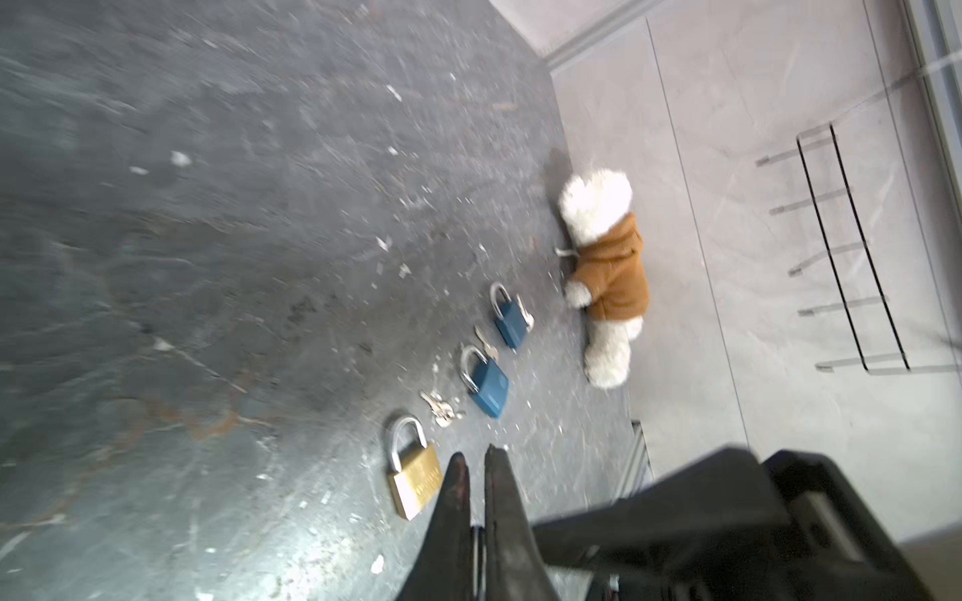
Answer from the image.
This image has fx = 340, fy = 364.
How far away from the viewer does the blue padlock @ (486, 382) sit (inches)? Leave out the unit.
11.1
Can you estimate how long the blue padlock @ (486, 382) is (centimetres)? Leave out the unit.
5.9
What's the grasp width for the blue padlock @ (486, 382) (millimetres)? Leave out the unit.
33
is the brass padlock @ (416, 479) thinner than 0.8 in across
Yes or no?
no
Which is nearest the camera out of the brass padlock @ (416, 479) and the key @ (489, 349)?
brass padlock
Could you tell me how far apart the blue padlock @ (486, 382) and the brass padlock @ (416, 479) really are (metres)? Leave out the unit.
0.092
